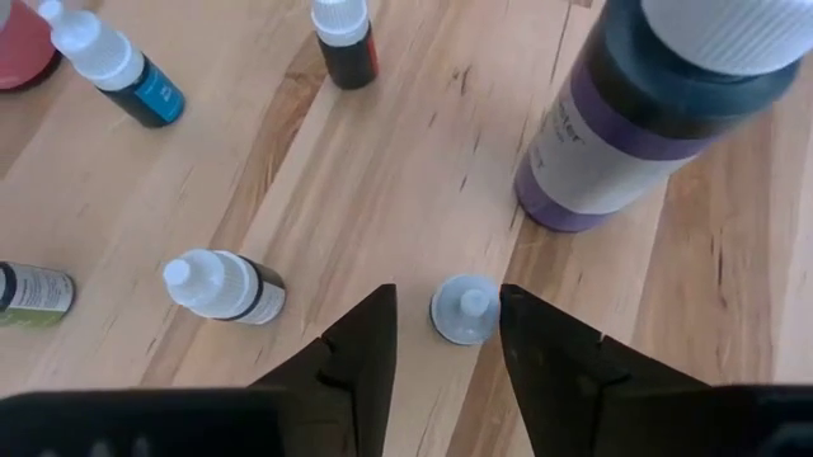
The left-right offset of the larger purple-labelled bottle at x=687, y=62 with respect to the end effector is 33 millimeters right.
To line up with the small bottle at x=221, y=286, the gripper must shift left.
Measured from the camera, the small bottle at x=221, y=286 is 98 millimeters away.
